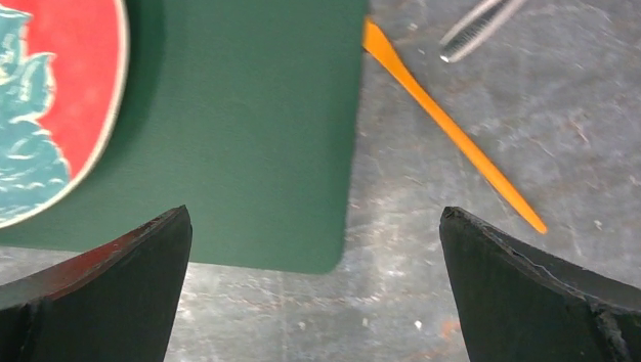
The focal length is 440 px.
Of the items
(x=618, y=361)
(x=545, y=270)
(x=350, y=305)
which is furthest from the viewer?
(x=350, y=305)

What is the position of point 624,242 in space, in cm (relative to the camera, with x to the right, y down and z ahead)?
(18.2, 3.7, 26.4)

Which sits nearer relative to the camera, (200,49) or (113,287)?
(113,287)

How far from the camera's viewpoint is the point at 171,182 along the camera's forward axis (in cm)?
26.6

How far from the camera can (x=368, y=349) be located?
11.16 inches

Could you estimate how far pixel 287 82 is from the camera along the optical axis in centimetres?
25.2

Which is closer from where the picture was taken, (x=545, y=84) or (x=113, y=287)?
(x=113, y=287)

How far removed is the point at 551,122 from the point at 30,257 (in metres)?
0.329

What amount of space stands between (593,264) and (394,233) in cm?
12.1

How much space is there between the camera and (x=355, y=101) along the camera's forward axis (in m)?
0.252

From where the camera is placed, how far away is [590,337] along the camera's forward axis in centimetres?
6.8

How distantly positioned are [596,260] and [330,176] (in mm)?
168

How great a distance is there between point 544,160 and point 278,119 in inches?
6.16

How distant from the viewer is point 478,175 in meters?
0.260

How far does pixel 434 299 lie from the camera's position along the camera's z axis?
27.5 centimetres

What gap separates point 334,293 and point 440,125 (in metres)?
0.121

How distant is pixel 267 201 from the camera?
0.266m

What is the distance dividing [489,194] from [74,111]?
0.242 metres

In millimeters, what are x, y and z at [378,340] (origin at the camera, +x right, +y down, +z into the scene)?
(37, 100, 282)

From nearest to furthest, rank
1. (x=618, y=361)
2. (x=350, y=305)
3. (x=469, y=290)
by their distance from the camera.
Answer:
(x=618, y=361)
(x=469, y=290)
(x=350, y=305)

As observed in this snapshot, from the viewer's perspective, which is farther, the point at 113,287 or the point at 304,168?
the point at 304,168

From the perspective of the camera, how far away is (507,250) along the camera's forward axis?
0.336 ft

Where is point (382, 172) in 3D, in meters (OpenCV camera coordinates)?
(0.037, -0.005, 0.261)
